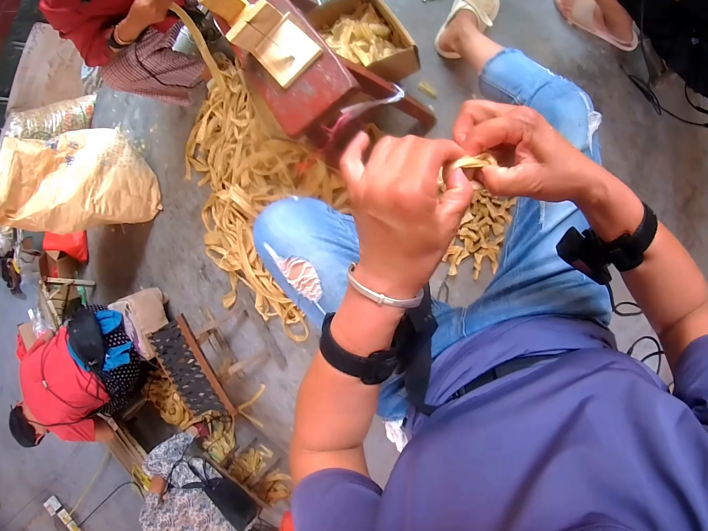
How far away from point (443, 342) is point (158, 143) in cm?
137.4

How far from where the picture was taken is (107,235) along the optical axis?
1424mm

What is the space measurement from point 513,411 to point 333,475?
16.4 cm

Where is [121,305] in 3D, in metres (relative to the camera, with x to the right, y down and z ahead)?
(-0.970, 0.160, 1.058)

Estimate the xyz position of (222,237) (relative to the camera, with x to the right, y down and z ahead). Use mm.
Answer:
(-438, -90, 995)

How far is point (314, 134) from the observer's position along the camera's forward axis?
1.901 ft

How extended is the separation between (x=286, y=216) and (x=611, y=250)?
364 mm

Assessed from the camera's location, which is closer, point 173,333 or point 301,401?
point 301,401

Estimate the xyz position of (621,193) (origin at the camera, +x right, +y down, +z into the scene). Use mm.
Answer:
(216, -61, 189)

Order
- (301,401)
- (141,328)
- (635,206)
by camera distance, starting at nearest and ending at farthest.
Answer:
(635,206) → (301,401) → (141,328)

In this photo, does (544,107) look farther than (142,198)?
No

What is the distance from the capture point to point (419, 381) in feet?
1.192

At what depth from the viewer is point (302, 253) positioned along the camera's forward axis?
0.394m

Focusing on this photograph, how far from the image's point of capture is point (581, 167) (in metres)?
0.191

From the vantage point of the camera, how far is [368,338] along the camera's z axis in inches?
9.54

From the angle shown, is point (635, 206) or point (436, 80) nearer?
point (635, 206)

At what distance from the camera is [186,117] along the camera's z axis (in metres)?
1.024

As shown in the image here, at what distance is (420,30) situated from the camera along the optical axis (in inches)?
27.20

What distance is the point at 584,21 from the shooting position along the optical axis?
489 mm

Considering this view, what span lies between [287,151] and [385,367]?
0.670 m

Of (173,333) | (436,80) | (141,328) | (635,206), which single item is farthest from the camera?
(141,328)

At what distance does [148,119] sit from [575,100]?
161.2 cm

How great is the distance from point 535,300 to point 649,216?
0.194 m
